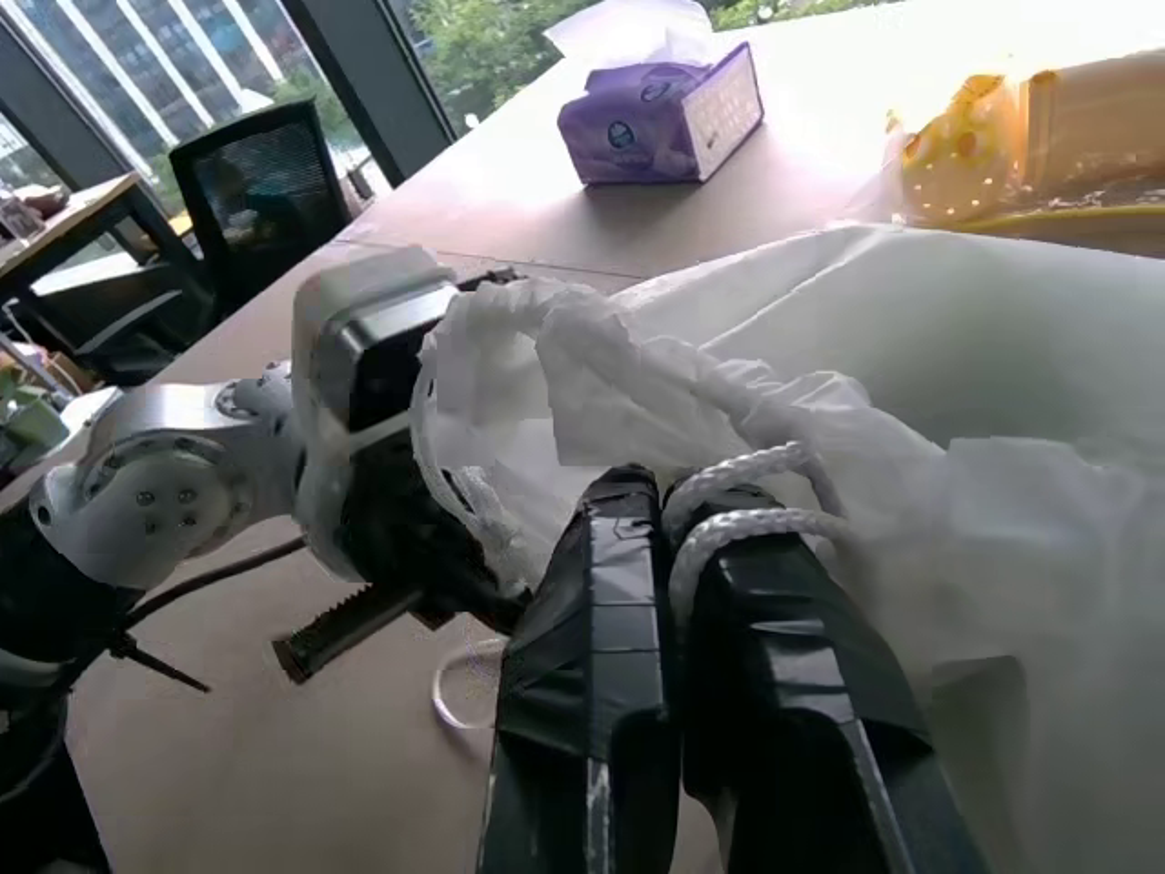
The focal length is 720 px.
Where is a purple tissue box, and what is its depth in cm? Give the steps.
Position in the image: (652, 122)
Endpoints: (565, 140), (760, 105)
Apparent size = √((760 − 565)² + (140 − 105)²) = 198 px
Physical size ≈ 13.9 cm
Depth = focal length × physical size ÷ apparent size = 720 × 13.9 ÷ 198 = 50.5 cm
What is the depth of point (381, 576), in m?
0.206
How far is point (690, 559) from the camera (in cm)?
6.8
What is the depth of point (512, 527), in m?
0.131
